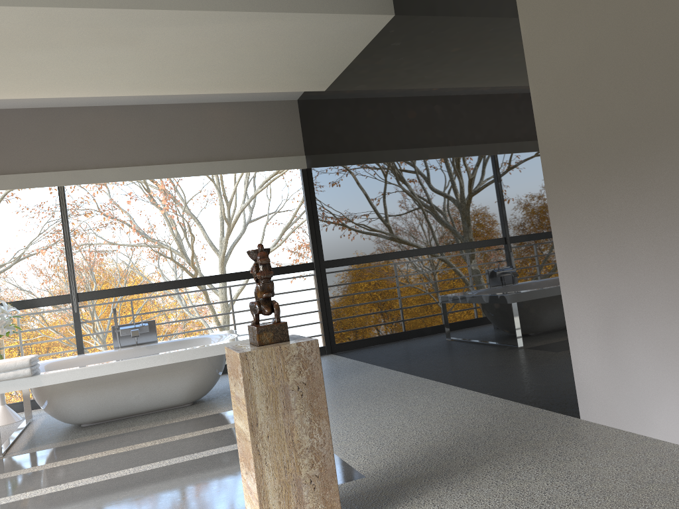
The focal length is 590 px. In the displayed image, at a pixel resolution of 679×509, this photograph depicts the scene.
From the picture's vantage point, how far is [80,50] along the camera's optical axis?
14.1ft

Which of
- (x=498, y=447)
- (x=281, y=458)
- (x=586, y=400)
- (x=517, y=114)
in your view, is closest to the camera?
(x=281, y=458)

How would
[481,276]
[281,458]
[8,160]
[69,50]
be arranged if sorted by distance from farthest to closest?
[8,160] > [69,50] > [481,276] > [281,458]

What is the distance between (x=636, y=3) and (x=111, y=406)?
14.1 ft

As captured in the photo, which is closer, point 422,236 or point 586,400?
point 586,400

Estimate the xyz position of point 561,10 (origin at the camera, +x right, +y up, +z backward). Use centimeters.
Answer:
(107, 115, -284)

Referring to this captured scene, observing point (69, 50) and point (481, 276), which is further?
point (69, 50)

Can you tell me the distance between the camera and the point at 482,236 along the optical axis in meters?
3.69

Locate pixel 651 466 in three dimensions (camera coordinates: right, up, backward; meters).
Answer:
(1.23, -0.86, -2.32)

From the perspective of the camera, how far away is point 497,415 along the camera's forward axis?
332 centimetres

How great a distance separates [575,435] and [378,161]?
2.85 metres

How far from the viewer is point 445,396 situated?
395 centimetres

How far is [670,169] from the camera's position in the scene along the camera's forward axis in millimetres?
2388

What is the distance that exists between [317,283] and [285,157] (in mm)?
1512

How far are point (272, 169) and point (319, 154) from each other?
2.11ft

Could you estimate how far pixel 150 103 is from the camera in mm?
6326

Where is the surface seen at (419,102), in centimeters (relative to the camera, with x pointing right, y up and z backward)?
(57, 105, -423)

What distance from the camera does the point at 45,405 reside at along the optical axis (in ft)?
14.6

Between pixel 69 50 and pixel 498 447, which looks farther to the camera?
pixel 69 50

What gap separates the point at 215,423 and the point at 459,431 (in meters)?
1.80

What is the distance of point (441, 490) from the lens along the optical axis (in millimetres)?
2363

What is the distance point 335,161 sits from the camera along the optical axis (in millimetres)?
5973

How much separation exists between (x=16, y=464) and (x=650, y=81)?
411 cm
